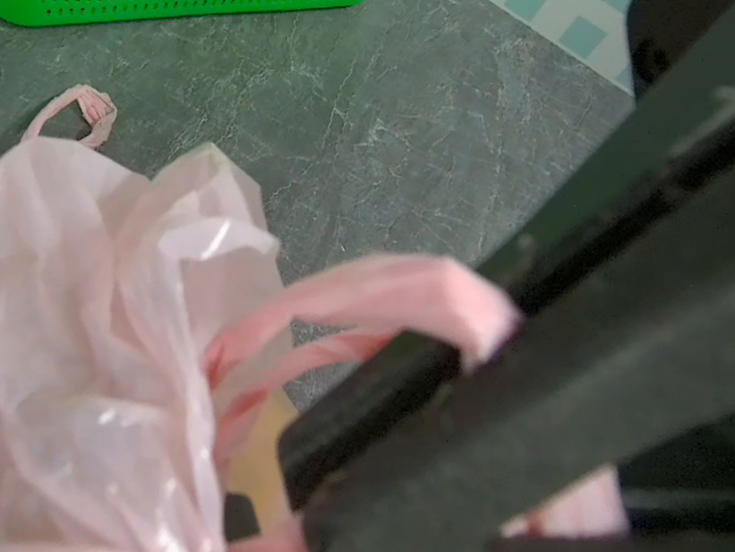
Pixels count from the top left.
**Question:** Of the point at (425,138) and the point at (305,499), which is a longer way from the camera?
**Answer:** The point at (425,138).

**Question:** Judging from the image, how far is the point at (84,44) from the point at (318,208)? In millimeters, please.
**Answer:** 192 millimeters.

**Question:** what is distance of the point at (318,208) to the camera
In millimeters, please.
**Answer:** 382 millimeters.

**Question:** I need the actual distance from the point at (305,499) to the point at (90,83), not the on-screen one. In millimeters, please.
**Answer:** 363 millimeters.

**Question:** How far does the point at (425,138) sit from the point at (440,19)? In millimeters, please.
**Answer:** 141 millimeters.

